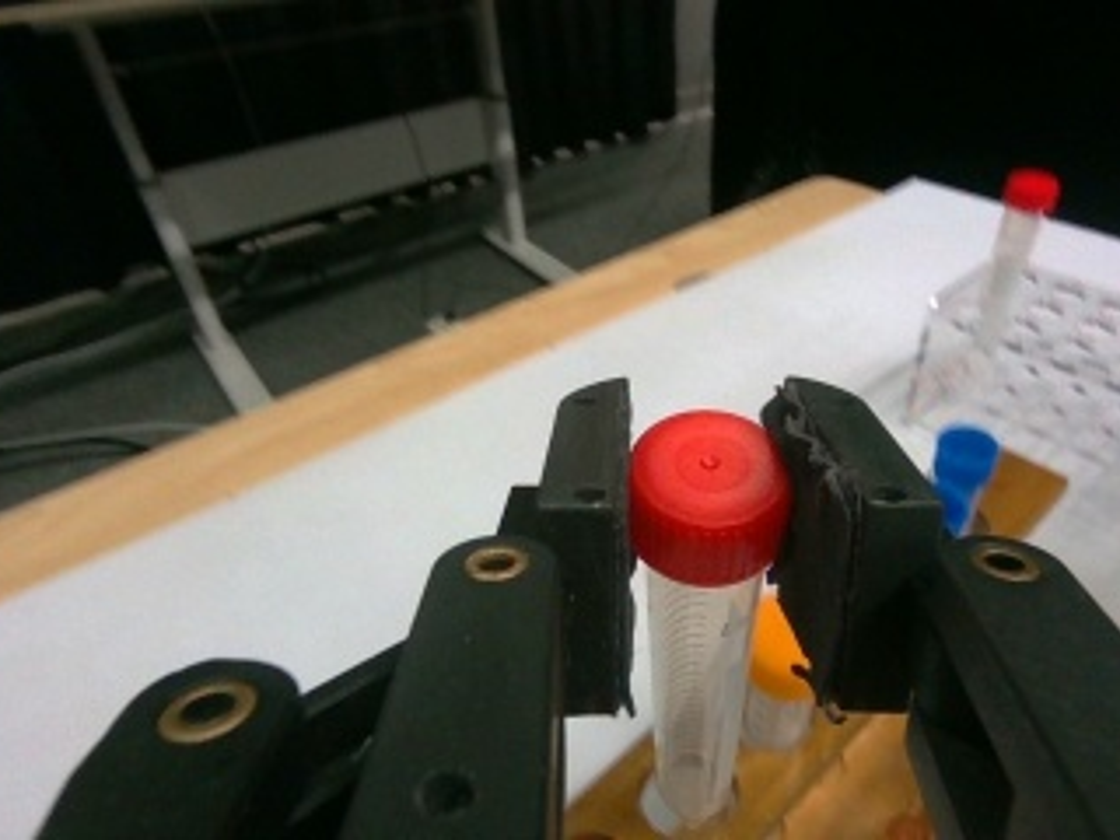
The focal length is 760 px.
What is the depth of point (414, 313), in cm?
174.3
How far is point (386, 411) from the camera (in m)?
0.466
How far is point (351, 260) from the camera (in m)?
1.979
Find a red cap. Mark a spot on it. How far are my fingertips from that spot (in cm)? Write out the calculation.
Where the fingertips would meet: pixel (698, 471), depth ≈ 11.4 cm
Red cap: pixel (708, 481), depth ≈ 8.7 cm
Forward = object depth - fingertip depth = 8.7 - 11.4 = -2.7 cm
Right of the fingertips ≈ -0.1 cm
Down from the fingertips ≈ -0.1 cm
Straight-line distance = √(forward² + right² + down²) = √((-2.7)² + (-0.1)² + (-0.1)²) = 2.7 cm
